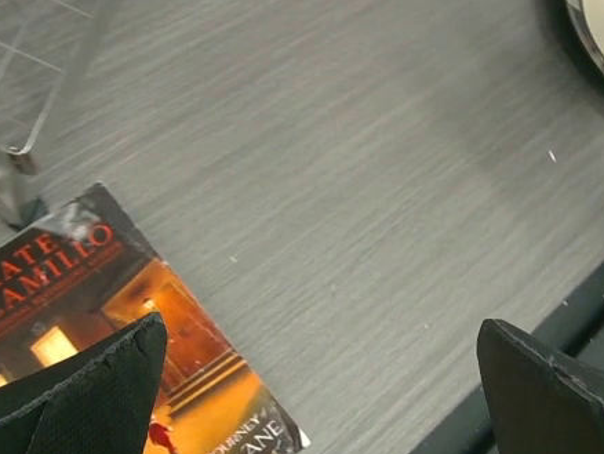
Who's closer to the camera, the paperback book at (88, 322) or the spot at (259, 178)? Tell me briefly.
Answer:
It's the paperback book at (88, 322).
how far away is the spot at (561, 438) from the paperback book at (88, 322)
(Unit: millimeters) Tell me briefly.
Answer:
Approximately 271 millimeters.
distance from camera to the spot at (516, 100)? (Unit: millimeters) Tell me briefly.
Answer:
It's 452 millimeters away.
